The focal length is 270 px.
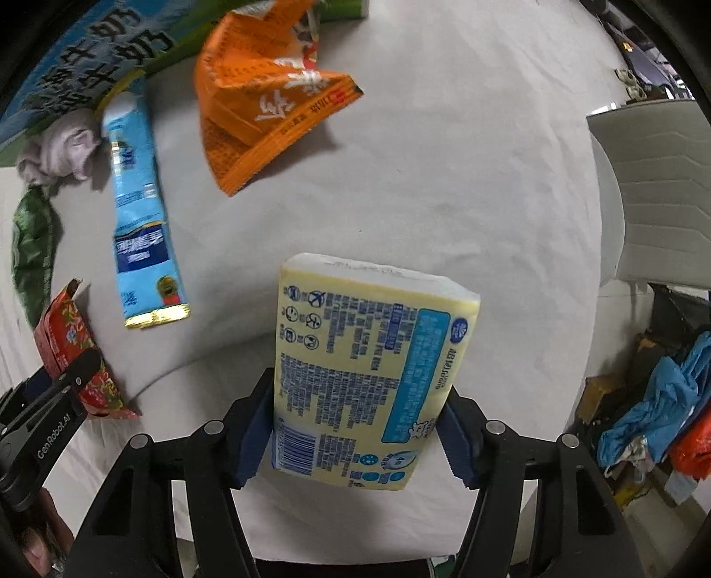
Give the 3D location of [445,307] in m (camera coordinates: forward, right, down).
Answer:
(0.073, 0.025, 0.002)

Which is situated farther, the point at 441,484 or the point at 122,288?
the point at 441,484

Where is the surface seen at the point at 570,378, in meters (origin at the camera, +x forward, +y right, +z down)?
(0.106, 0.112, 0.040)

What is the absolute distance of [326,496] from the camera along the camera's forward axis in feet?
0.36

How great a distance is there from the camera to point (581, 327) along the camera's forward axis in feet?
0.34

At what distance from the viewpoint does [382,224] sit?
96 mm

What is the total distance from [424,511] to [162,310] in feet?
0.54

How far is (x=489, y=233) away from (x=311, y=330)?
78 millimetres

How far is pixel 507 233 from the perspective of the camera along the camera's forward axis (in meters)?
0.10

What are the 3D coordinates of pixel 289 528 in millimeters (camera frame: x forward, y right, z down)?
(115, -38, 131)

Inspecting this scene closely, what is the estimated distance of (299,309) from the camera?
74 mm

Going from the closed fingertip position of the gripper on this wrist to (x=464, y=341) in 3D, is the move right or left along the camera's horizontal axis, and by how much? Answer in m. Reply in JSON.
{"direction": "right", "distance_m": 0.032}

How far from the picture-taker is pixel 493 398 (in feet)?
0.35

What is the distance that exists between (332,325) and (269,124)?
0.07 m

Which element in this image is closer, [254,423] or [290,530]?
[254,423]

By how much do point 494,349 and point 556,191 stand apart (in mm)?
81

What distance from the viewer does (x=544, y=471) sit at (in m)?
0.06

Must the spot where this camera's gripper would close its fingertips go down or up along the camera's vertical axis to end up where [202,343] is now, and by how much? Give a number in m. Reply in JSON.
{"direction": "up", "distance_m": 0.021}

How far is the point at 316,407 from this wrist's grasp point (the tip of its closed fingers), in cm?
4.8

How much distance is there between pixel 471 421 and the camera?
0.08 m

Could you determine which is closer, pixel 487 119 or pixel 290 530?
pixel 487 119

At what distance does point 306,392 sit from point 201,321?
1.91 inches

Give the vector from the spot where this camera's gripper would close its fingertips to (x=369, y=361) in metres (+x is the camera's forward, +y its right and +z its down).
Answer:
(-0.051, 0.003, -0.019)

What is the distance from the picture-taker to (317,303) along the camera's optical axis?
0.07 m

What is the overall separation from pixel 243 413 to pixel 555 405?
145 mm

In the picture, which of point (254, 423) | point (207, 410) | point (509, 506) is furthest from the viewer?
point (207, 410)

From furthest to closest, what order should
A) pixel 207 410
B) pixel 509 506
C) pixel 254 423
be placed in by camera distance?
1. pixel 207 410
2. pixel 254 423
3. pixel 509 506
